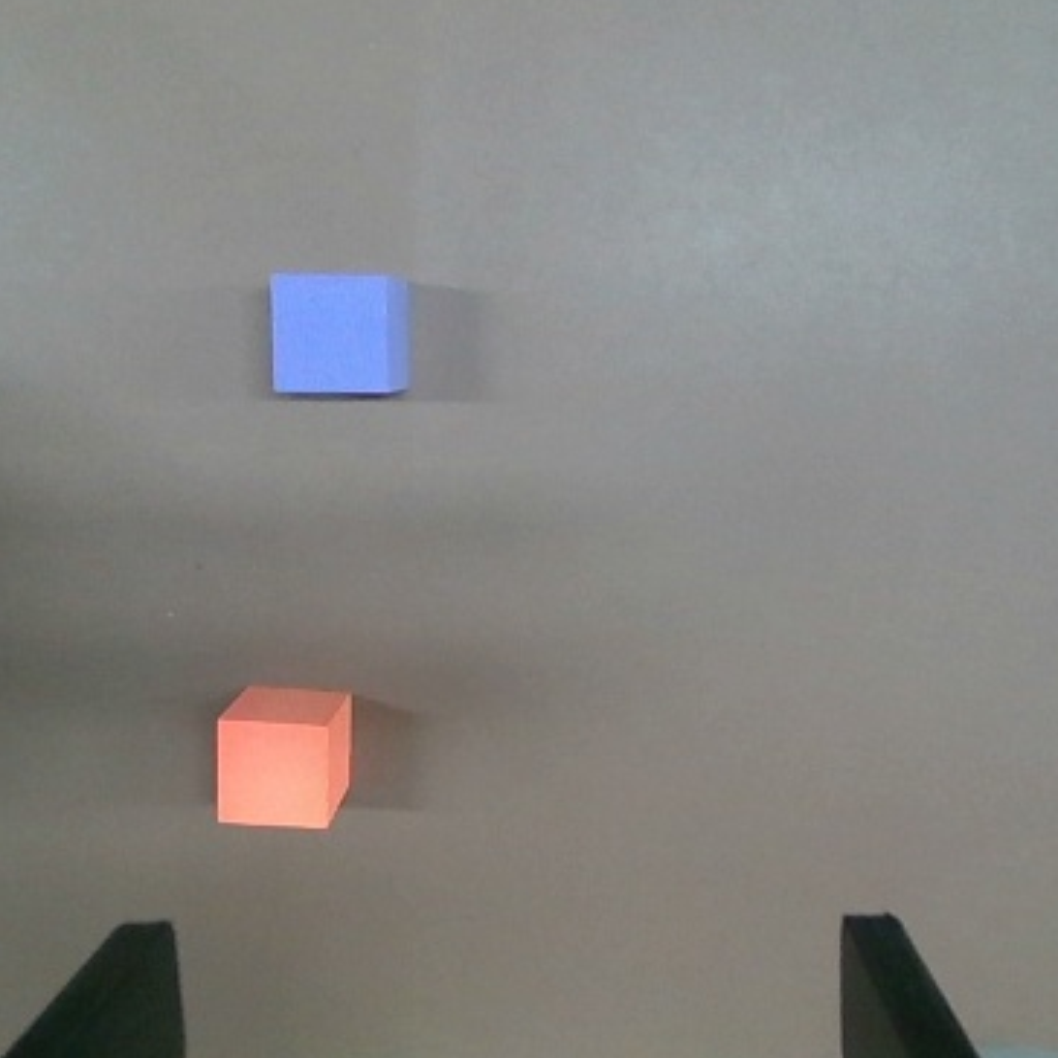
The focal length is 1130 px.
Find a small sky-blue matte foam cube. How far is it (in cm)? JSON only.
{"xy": [341, 326], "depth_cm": 57.7}
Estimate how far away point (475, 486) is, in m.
0.650
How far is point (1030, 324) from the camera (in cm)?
62.5
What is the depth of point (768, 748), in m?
0.672
